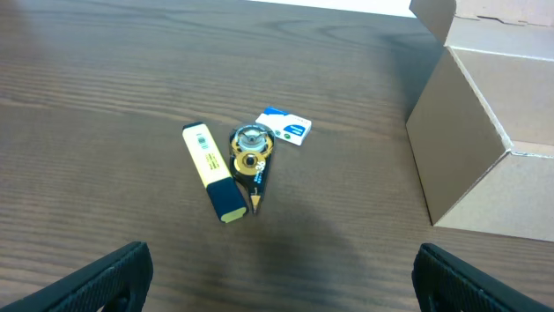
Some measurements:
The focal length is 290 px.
<question>farther from camera: the point at x=400, y=102 or the point at x=263, y=297?</question>
<answer>The point at x=400, y=102.</answer>
<question>Could you check which is nearer to the camera, the point at x=31, y=121 or the point at x=448, y=288?</question>
<answer>Closer: the point at x=448, y=288</answer>
<question>Depth reading at the point at x=526, y=141?</question>
<answer>Approximately 0.323m.</answer>
<question>is the camera less than 0.2m away from the point at x=306, y=78</question>
<answer>No</answer>
<question>What's the camera's distance to the point at x=205, y=100?</question>
<answer>It's about 0.342m away.</answer>
<question>Please give distance of the point at x=448, y=288 from the point at x=400, y=102.</question>
<answer>0.327m or so.</answer>
